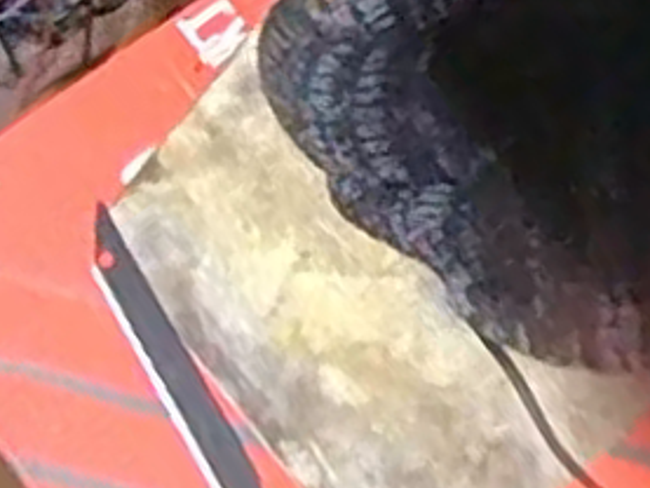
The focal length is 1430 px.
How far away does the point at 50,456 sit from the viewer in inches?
11.26

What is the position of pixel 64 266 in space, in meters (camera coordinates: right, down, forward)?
(-0.055, 0.005, 0.300)

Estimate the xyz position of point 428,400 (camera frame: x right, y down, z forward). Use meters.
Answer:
(0.021, 0.032, 0.297)

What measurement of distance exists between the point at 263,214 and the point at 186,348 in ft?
0.109

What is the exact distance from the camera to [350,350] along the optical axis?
299mm

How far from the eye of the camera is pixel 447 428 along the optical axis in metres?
0.296

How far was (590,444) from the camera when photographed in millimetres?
298

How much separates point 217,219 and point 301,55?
0.072 metres

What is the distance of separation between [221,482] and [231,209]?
5.7cm

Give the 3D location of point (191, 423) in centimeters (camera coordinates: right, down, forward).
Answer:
(-2.7, 3.6, 29.3)

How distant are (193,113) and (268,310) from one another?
0.154 ft

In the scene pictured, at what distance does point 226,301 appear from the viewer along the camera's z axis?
300 millimetres

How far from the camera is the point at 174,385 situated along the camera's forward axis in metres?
0.295

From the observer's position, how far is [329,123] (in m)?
0.232

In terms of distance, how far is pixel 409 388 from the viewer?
0.298 m

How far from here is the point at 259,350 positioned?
0.298 m

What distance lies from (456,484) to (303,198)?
6.8cm

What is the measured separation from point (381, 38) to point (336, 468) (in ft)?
0.328
